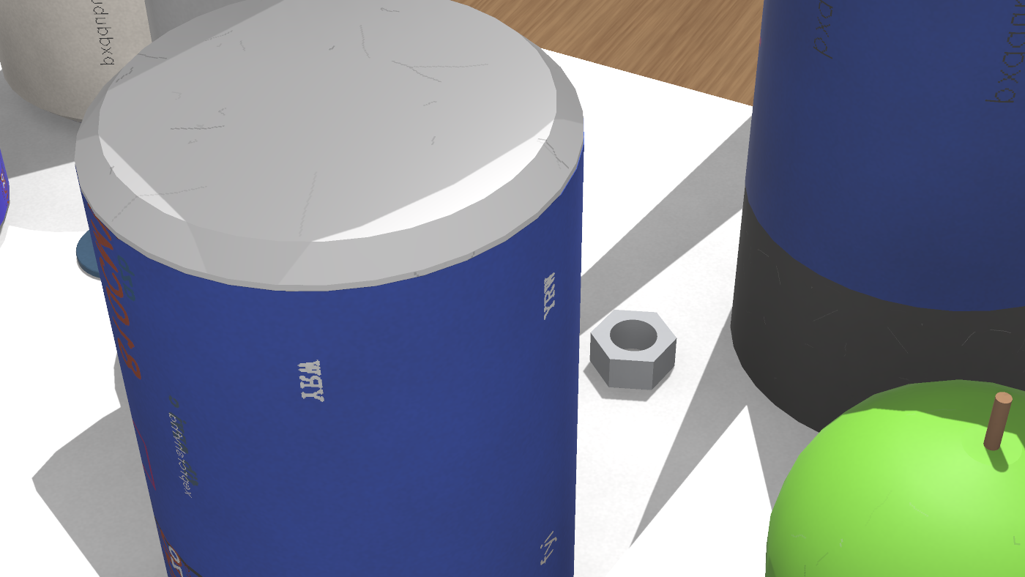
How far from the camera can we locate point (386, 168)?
220 mm

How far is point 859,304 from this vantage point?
1.013ft

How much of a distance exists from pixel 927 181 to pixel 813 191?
2.4 cm

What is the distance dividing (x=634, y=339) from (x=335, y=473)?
0.442ft

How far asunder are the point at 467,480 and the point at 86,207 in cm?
6.8

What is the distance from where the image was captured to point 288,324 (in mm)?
212

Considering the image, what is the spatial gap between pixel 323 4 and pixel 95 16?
6.28 inches

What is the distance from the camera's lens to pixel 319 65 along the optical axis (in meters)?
0.240

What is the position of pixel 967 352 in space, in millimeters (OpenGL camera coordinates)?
(88, -12, -310)

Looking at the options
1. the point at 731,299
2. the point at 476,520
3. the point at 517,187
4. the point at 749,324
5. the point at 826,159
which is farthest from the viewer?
the point at 731,299

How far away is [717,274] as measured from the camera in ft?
1.227

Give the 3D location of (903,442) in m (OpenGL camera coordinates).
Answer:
(0.061, -0.024, -0.252)

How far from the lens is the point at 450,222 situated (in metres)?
0.212

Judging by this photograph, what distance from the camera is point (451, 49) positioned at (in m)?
0.243

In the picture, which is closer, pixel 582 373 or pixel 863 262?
pixel 863 262

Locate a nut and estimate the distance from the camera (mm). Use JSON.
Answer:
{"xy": [632, 336], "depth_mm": 352}

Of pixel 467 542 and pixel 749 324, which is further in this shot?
pixel 749 324

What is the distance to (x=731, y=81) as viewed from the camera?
1.632 meters
